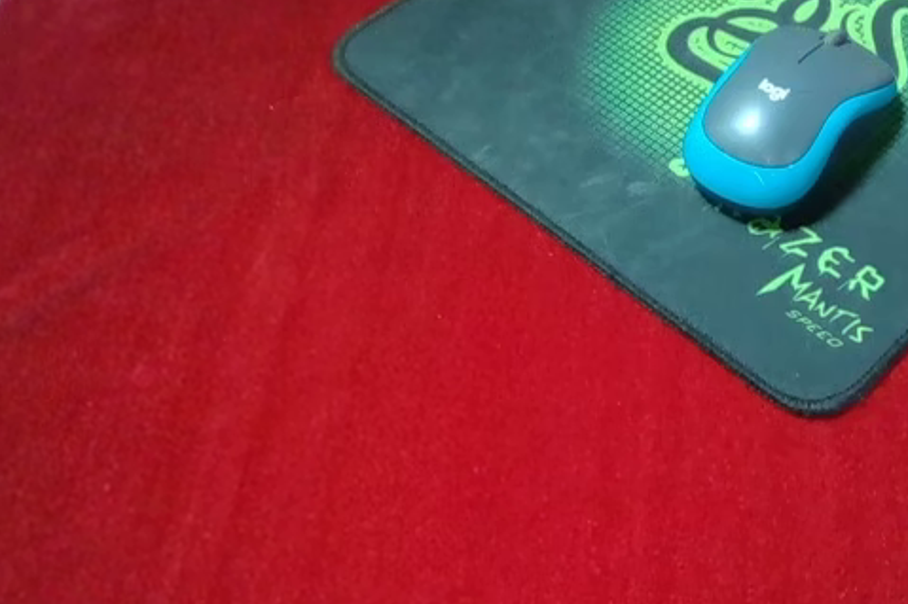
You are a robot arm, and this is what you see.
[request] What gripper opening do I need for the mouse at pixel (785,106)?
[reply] Around 2.0 inches.
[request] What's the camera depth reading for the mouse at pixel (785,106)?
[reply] Around 16.6 inches.
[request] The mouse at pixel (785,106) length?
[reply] Around 3.2 inches.
